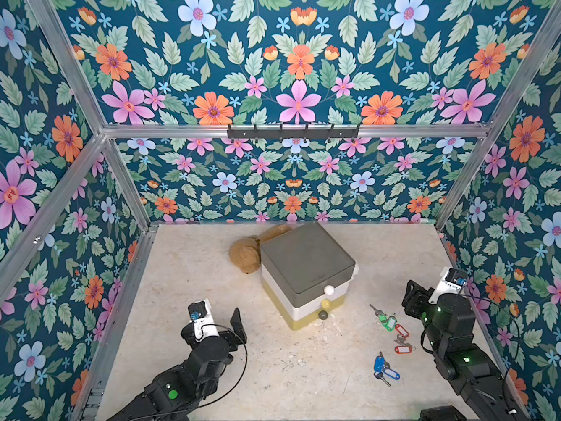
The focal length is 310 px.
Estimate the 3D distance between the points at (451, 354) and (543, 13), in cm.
84.2
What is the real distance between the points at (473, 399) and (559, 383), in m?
0.422
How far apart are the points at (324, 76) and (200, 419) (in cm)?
97.5
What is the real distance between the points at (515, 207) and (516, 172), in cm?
10.1
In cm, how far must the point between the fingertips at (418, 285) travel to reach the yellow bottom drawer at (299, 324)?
35.7
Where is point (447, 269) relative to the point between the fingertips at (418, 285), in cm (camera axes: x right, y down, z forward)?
1.2, -4.6, -11.1
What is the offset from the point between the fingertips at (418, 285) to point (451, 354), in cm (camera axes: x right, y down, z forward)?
-3.8, 10.8, -21.4
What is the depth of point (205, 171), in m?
1.084
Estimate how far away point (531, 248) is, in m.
0.828
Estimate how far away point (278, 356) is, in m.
0.895
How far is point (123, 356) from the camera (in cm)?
91.0
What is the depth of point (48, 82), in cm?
75.9
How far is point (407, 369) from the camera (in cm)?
87.3
